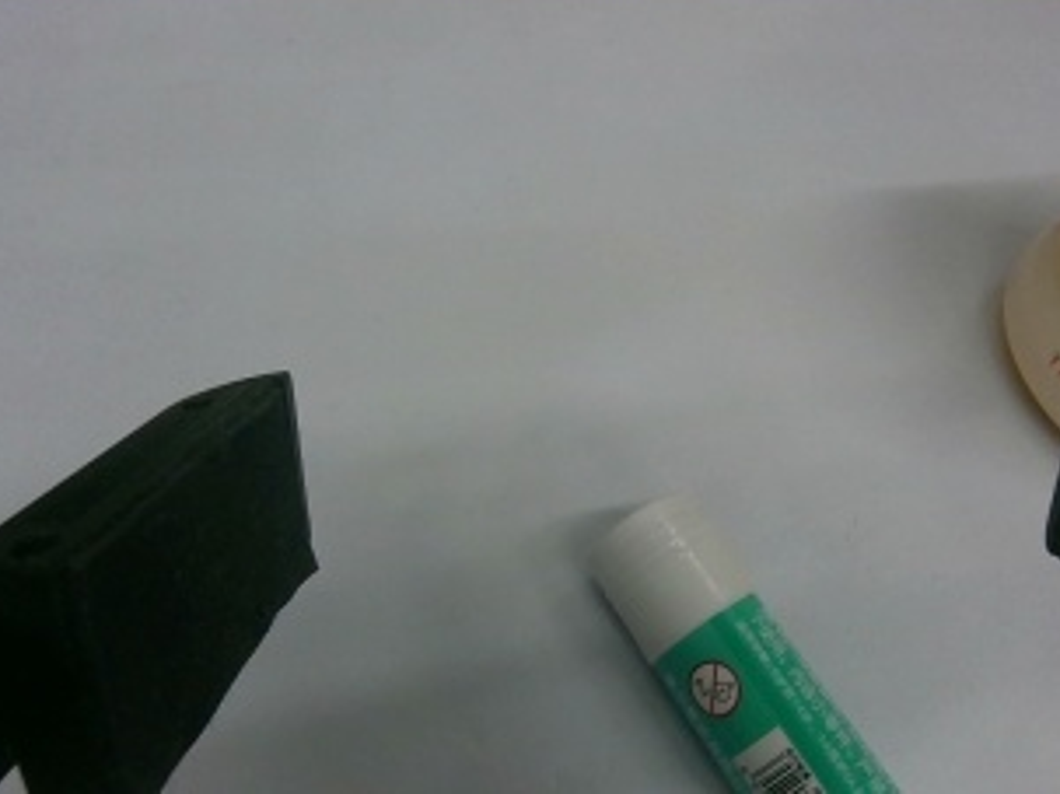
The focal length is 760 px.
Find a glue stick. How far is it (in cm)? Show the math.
Pixel: (781, 743)
Opposite edges: (679, 709), (786, 637)
Size in the image = √((786 − 679)² + (709 − 637)²) = 129 px
Actual size ≈ 2.5 cm
Distance = focal length × actual size / size in the image = 760 × 2.5 / 129 = 14.7 cm
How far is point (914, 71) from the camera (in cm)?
30.9
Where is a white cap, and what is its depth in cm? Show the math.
Pixel: (669, 571)
Opposite edges: (627, 515), (703, 620)
Size in the image = √((703 − 627)² + (620 − 515)²) = 130 px
Actual size ≈ 2.6 cm
Distance = focal length × actual size / size in the image = 760 × 2.6 / 130 = 15.2 cm
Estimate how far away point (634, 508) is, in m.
0.18
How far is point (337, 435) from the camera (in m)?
0.18
